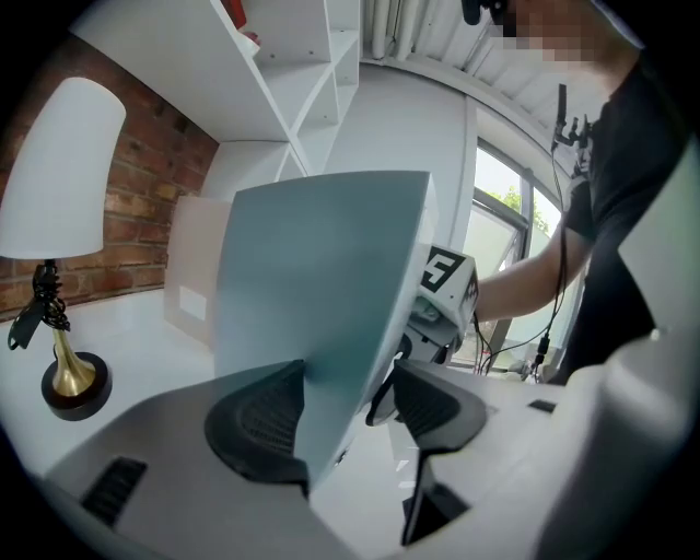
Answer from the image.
[request] How far away does the spot at (209, 341) sit from the point where this was shot? Roughly is fine.
[reply] 12 inches
[request] Give an estimate of the distance between the spot at (209, 341) and the blue binder @ (316, 295). Roughly is fine.
[reply] 15 inches
[request] Looking at this photo, would you say the spot at (213, 224) is nearer to the camera than the blue binder @ (316, 295)? Reply YES or NO.
[reply] NO
[request] Depth estimate for the spot at (370, 345), please. Roughly is fine.
[reply] 3 inches
[request] how far away is the spot at (345, 341) from the camera in this shot
Roughly is fine.
[reply] 3 inches
[request] How far back from the lens is the spot at (294, 247)? Roughly is fine.
[reply] 4 inches
[request] How far is it from the spot at (213, 224) over to the spot at (294, 247)? Roughly is fine.
[reply] 12 inches
[request] Could you estimate how far the spot at (291, 423) is from the camera? Roughly is fine.
[reply] 3 inches
